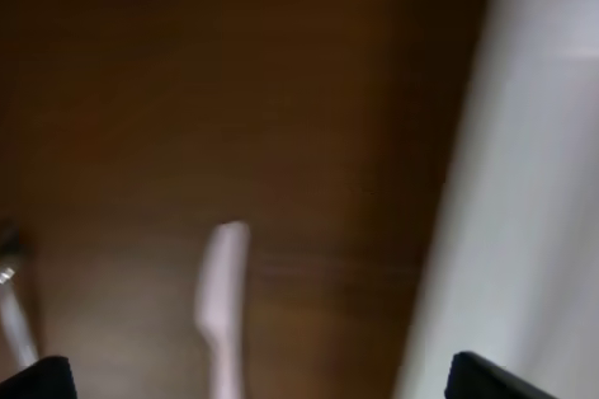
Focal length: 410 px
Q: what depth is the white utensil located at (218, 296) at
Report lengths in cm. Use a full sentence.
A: From the viewpoint of this photo, the white utensil located at (218, 296) is 25.9 centimeters away.
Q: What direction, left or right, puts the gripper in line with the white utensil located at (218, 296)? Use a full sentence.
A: With the gripper as reference, the white utensil located at (218, 296) sits to the left.
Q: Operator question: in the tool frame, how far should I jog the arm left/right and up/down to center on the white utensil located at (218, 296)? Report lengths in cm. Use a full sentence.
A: To line the gripper up with the white utensil located at (218, 296) in its own frame, it should move 2.8 centimeters to the left and 8.0 centimeters down.
